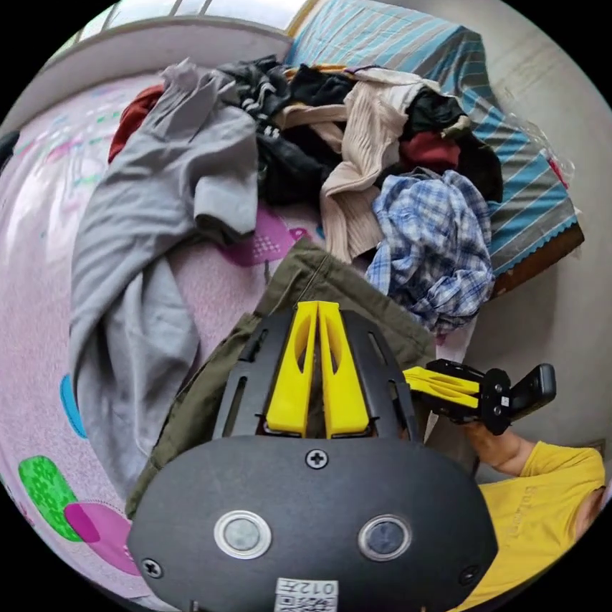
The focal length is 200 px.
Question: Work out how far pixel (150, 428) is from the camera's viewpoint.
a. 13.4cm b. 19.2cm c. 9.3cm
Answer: a.

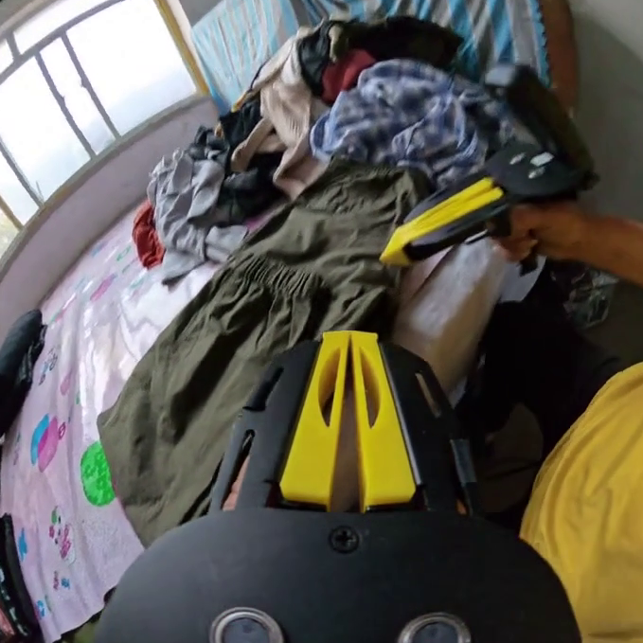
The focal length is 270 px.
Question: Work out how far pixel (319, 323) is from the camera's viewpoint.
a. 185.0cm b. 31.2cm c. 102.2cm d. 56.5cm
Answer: b.

